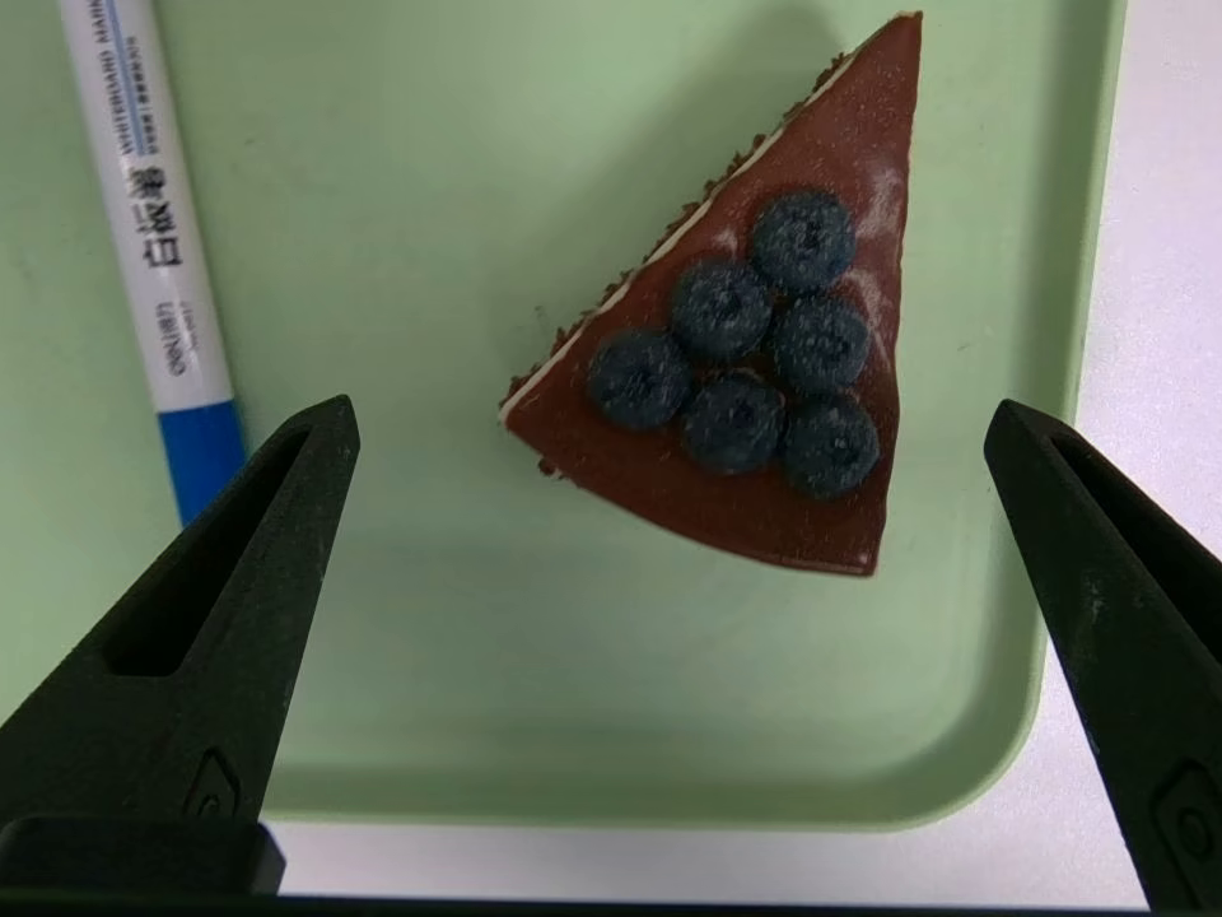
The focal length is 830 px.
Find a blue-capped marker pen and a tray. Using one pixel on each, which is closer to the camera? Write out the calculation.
Blue-capped marker pen: at (135, 142), depth ≈ 15.8 cm
Tray: at (575, 673), depth ≈ 19.5 cm
Compare the depths: 15.8 < 19.5
Answer: blue-capped marker pen
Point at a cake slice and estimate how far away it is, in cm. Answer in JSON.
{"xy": [707, 405], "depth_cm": 13.1}
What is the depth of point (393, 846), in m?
0.207
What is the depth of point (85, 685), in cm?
7.0
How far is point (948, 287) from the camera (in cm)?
17.5
